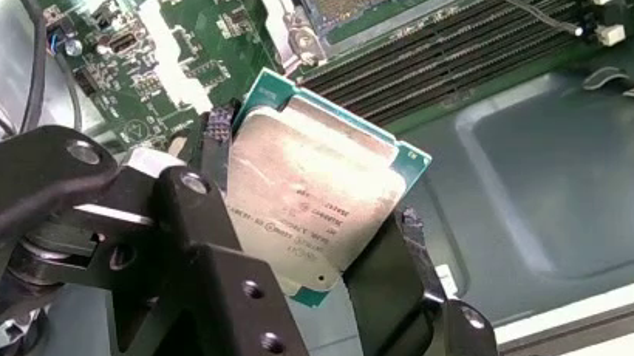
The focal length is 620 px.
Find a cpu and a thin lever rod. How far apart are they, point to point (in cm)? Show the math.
Cpu: pixel (311, 197), depth ≈ 14.8 cm
Thin lever rod: pixel (521, 5), depth ≈ 27.2 cm
Difference across the image ≈ 13.8 cm
Depth difference = 27.2 - 14.8 = 12.4 cm
Distance = √(difference across the image² + depth difference²) = √(13.8² + 12.4²) = 18.6 cm
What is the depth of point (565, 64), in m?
0.289
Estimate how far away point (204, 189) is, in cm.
11.8
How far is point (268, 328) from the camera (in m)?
0.083
